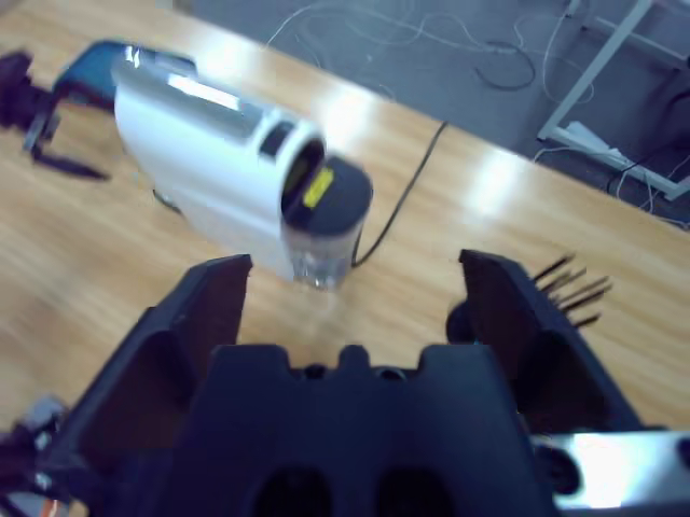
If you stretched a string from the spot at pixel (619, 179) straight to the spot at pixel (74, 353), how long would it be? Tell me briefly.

approx 2151 mm

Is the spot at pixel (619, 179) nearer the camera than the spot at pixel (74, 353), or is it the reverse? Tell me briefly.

The spot at pixel (74, 353) is the nearer one.

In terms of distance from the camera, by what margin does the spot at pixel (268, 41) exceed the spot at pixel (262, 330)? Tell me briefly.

Estimated 1384 mm.

